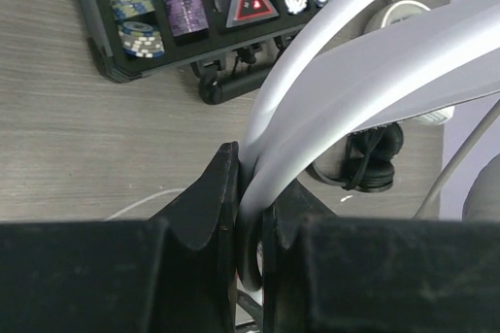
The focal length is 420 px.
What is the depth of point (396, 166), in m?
0.728
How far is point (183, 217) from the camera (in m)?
0.082
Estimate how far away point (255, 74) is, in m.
0.510
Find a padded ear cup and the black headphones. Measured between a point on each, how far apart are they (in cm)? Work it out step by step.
Padded ear cup: at (384, 150), depth ≈ 61.4 cm
Black headphones: at (368, 172), depth ≈ 60.5 cm
Offset across the image ≈ 4.0 cm
Depth offset = 61.4 − 60.5 = 0.9 cm
Total distance = √(offset across the image² + depth offset²) = √(4.0² + 0.9²) = 4.1 cm
